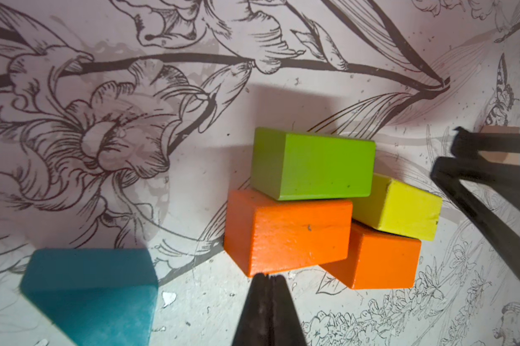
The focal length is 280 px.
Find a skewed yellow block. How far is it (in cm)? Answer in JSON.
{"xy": [398, 208], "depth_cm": 17.0}
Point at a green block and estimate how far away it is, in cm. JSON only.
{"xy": [312, 163], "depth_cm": 13.5}
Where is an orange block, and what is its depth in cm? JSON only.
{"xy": [288, 233], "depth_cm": 13.0}
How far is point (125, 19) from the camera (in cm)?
11.8
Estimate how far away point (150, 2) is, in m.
0.122
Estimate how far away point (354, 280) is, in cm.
15.6
